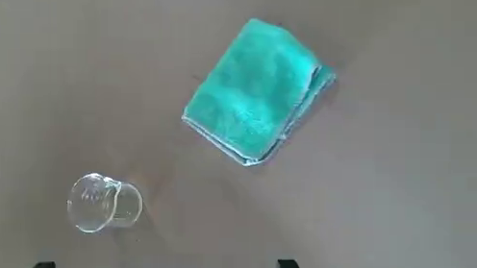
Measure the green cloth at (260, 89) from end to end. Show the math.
Physical span ≈ 14.4 cm
Edges: (218, 145), (297, 41)
Span in the image = √((297 - 218)² + (145 - 41)²) = 131 px
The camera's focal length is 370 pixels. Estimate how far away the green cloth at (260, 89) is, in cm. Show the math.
Depth = focal length × physical span / span in the image = 370 × 14.4 / 131 = 40.7 cm
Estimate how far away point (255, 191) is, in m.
0.408
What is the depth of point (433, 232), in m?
0.351
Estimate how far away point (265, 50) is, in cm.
41.9
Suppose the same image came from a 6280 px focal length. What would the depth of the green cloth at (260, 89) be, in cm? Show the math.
Depth = focal length × physical span / span in the image = 6280 × 14.4 / 131 = 690.3 cm
